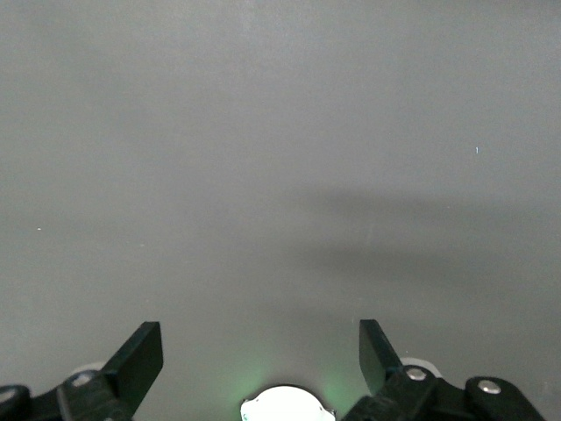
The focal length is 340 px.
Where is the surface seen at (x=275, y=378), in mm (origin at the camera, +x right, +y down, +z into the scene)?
(-14, 313, 646)

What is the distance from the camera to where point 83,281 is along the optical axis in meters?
0.610

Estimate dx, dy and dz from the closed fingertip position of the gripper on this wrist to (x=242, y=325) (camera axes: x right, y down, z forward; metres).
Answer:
(-0.064, 0.139, 0.449)

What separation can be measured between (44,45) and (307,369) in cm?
67.7

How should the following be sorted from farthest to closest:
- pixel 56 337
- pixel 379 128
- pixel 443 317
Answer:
pixel 56 337, pixel 443 317, pixel 379 128

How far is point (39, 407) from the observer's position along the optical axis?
10.0 cm

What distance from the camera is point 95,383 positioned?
10.3 cm

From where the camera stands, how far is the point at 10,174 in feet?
1.818

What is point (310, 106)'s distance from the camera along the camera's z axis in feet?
1.583

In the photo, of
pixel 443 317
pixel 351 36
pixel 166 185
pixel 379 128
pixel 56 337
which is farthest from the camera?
pixel 56 337

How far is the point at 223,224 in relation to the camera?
0.553 meters

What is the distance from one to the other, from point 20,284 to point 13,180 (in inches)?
7.94

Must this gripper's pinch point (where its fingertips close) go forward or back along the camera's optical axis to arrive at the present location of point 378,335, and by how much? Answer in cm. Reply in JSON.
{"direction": "back", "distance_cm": 3.2}

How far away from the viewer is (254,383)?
655 millimetres

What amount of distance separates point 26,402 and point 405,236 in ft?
1.674

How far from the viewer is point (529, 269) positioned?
0.534 metres

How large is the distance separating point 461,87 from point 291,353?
0.512 m

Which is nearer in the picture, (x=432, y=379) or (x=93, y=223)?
(x=432, y=379)

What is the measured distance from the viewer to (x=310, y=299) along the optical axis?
58.4cm

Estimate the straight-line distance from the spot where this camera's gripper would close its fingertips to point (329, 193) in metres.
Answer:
0.378

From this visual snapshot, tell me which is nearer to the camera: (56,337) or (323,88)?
(323,88)

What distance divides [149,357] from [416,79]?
1.532 feet

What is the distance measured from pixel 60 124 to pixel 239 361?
50.8 centimetres

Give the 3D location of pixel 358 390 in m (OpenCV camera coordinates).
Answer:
(0.142, 0.334, 0.640)

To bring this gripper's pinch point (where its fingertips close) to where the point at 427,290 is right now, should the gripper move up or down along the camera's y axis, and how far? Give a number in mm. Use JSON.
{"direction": "down", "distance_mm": 64}

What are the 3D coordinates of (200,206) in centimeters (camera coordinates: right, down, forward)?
(-13.3, -1.2, 54.6)

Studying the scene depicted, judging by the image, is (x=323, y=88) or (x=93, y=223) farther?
(x=93, y=223)
